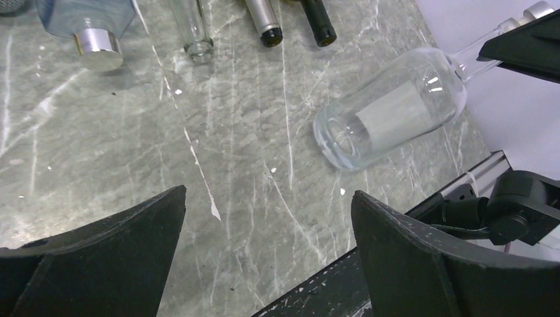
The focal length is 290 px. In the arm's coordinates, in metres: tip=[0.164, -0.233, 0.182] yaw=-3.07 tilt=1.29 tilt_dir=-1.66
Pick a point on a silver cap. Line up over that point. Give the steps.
Silver cap: pixel (98, 44)
Where the gripper would land: (191, 228)
Gap right in the picture: about -0.109 m
Gap up in the picture: about 0.139 m
Picture right, in the arm's axes = (cos(yaw), sin(yaw)) = (cos(-3.07), sin(-3.07)) = (-0.997, -0.072)
Picture up, in the arm's axes = (-sin(yaw), cos(yaw)) = (0.072, -0.997)
Move = gap right * picture right + gap up * picture up = -0.109 * (-0.997, -0.072) + 0.139 * (0.072, -0.997) = (0.119, -0.131) m
Target = tip + move = (0.164, -0.233) + (0.119, -0.131) = (0.283, -0.364) m
Length of the move = sqrt(0.119^2 + (-0.131)^2) = 0.177 m
Lined up already (within 0.02 m)? 0.177 >= 0.02, so no
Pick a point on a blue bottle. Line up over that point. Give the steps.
Blue bottle: pixel (92, 21)
Where the gripper would land: (191, 228)
Gap right in the picture: about -0.117 m
Gap up in the picture: about 0.158 m
Picture right, in the arm's axes = (cos(yaw), sin(yaw)) = (cos(-3.07), sin(-3.07)) = (-0.997, -0.072)
Picture up, in the arm's axes = (-sin(yaw), cos(yaw)) = (0.072, -0.997)
Move = gap right * picture right + gap up * picture up = -0.117 * (-0.997, -0.072) + 0.158 * (0.072, -0.997) = (0.128, -0.149) m
Target = tip + move = (0.164, -0.233) + (0.128, -0.149) = (0.292, -0.382) m
Length of the move = sqrt(0.128^2 + (-0.149)^2) = 0.196 m
Lined up already (within 0.02 m)? 0.196 >= 0.02, so no
